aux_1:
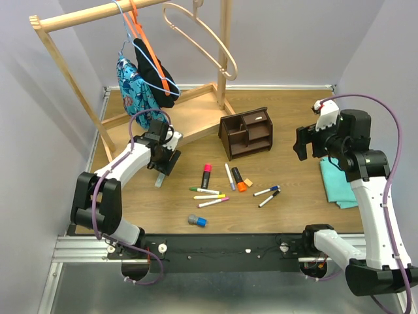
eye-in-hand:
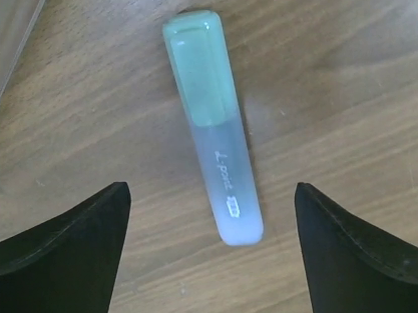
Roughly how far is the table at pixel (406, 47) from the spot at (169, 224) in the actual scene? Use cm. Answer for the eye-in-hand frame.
14.8 centimeters.

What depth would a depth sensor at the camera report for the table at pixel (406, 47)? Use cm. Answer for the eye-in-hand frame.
15.4 centimeters.

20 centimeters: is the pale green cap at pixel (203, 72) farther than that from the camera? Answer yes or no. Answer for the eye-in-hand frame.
No.

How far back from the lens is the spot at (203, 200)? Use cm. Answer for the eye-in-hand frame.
21.0 centimeters.

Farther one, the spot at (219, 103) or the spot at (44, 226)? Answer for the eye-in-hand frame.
The spot at (219, 103).

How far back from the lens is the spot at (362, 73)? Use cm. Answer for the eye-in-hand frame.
16.2 centimeters.

